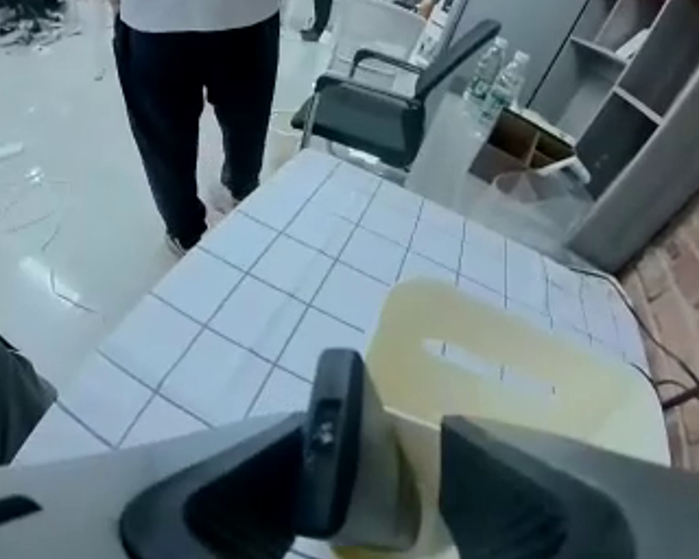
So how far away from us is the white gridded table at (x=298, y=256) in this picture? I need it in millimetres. 347 mm
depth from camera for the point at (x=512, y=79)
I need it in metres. 0.630 m
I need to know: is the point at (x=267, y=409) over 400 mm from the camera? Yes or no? No
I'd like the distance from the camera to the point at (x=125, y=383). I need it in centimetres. 22.6 cm
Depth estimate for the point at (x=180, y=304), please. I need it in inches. 11.0 in
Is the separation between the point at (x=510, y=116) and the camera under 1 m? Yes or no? Yes
